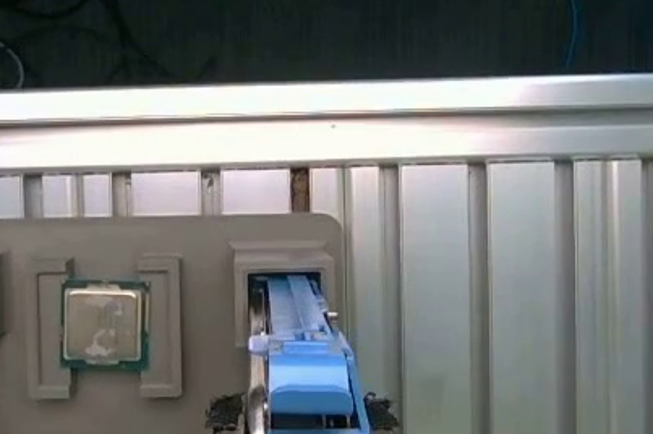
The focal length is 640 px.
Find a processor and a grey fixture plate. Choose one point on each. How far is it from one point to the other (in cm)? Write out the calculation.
Processor: at (102, 323), depth ≈ 26.6 cm
Grey fixture plate: at (204, 238), depth ≈ 27.8 cm
Offset across the image ≈ 5.4 cm
Depth offset = 27.8 - 26.6 = 1.2 cm
Straight-line distance = √(offset across the image² + depth offset²) = √(5.4² + 1.2²) = 5.5 cm
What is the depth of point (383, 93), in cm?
28.4
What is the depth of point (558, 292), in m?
0.287
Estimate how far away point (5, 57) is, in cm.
108.3
